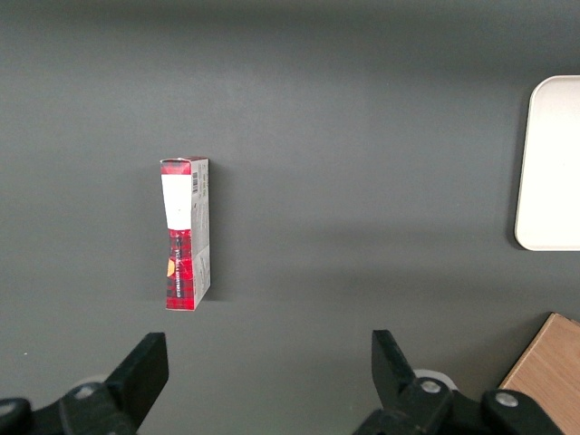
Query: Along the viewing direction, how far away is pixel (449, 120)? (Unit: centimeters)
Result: 51.9 cm or so.
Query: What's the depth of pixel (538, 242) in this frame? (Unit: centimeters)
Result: It's roughly 55.2 cm from the lens.
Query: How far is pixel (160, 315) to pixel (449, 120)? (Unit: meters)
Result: Roughly 0.545 m.
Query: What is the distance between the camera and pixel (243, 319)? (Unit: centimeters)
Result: Somewhere near 57.3 cm.
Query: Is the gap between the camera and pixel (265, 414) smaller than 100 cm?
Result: Yes
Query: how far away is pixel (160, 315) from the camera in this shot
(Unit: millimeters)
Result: It's roughly 572 mm from the lens.
